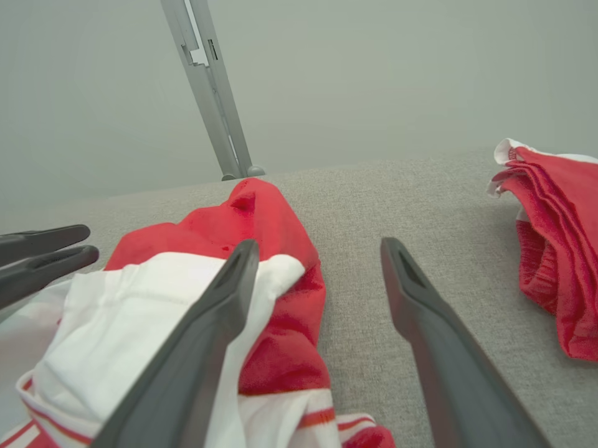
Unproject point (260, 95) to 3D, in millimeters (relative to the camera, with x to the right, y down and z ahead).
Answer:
(-78, -261, 625)

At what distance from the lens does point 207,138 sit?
672 mm

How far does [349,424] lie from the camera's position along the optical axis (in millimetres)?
141

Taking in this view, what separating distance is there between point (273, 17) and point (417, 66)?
285 millimetres

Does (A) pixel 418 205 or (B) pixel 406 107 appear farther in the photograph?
(B) pixel 406 107

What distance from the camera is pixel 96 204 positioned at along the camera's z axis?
39.9 cm

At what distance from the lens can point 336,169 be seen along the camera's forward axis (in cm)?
38.3

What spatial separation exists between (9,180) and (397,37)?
936 mm

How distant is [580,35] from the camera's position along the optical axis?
0.538 meters

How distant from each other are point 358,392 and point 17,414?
19.2 centimetres

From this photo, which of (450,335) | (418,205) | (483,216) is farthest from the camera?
(418,205)

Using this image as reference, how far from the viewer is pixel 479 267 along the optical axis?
208 mm

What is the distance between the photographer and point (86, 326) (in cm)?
12.3

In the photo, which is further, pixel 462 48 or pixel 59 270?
pixel 462 48

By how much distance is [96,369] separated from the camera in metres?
0.106

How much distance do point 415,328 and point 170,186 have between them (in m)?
0.751

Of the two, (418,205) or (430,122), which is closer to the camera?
(418,205)

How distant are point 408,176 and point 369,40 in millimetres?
371

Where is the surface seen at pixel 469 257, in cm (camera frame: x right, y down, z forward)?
(12.1, 2.4, 21.6)

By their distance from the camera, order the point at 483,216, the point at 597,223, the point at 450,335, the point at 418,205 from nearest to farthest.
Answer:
1. the point at 450,335
2. the point at 597,223
3. the point at 483,216
4. the point at 418,205

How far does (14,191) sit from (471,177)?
99.0 cm

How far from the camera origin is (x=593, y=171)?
0.203 meters

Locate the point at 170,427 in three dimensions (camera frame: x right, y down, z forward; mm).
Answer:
(-23, 37, 55)
